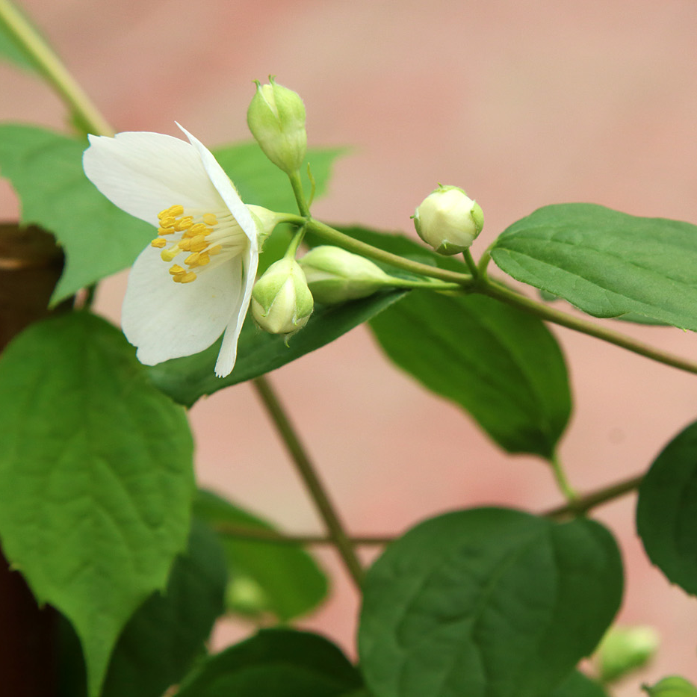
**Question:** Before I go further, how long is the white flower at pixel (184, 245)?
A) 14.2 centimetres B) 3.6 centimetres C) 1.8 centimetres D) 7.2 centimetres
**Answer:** B)

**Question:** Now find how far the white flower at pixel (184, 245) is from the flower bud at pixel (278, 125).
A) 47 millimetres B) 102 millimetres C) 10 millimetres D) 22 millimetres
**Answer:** D)

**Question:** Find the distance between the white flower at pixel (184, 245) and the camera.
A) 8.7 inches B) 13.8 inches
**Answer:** A)

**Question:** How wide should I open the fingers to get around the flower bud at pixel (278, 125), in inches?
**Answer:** 0.3 inches.

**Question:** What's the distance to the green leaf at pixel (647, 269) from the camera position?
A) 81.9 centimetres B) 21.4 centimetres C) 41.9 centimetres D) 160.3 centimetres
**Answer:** B)

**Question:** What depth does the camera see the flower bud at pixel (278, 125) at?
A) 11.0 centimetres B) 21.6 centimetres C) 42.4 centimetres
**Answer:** B)

